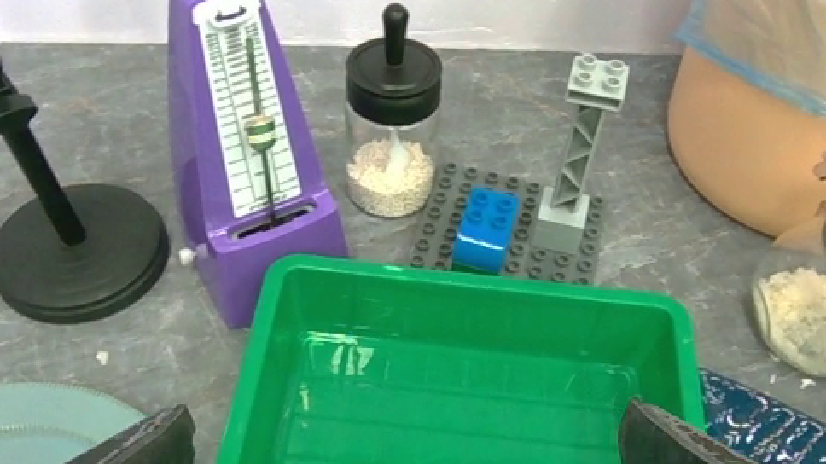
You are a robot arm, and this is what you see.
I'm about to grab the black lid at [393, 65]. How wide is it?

6.0 cm

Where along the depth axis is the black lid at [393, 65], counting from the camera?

46.3 cm

